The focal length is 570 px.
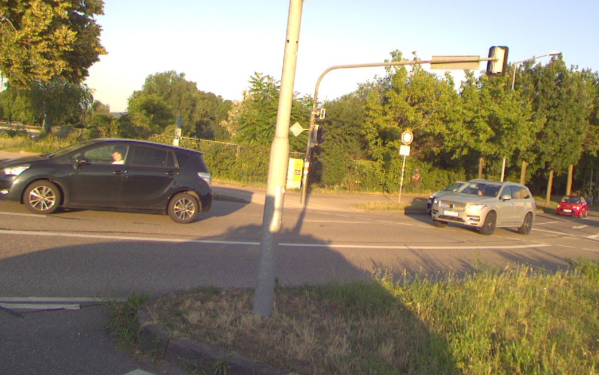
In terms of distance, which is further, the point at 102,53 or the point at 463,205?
the point at 102,53

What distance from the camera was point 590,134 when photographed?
182 feet

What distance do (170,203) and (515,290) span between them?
7.56 metres

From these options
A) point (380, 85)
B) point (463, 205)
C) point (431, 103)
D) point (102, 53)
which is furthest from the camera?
point (380, 85)

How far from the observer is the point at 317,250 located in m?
10.5

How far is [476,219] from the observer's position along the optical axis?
58.7 ft

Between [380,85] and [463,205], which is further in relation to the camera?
[380,85]

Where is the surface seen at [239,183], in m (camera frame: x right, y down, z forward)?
(-2.84, -0.19, 26.98)

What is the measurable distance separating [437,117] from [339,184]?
266 inches

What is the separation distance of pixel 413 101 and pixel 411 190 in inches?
292

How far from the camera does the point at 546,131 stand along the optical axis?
129 feet

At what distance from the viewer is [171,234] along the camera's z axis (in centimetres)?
1058

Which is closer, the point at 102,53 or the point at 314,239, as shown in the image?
the point at 314,239

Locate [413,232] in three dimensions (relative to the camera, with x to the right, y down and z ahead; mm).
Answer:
(3295, 1247, 16483)

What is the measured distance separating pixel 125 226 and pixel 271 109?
21926 mm

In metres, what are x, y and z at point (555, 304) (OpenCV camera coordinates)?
(2.94, 1.29, 6.60)

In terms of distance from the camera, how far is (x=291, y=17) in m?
4.74

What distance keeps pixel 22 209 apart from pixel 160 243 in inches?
153

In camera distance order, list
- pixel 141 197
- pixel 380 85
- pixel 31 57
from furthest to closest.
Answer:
pixel 380 85 > pixel 31 57 > pixel 141 197

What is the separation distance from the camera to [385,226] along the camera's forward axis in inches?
685

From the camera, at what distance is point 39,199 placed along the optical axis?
1066 centimetres

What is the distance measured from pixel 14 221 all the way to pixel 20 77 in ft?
40.9

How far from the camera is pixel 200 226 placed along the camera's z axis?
40.0 feet
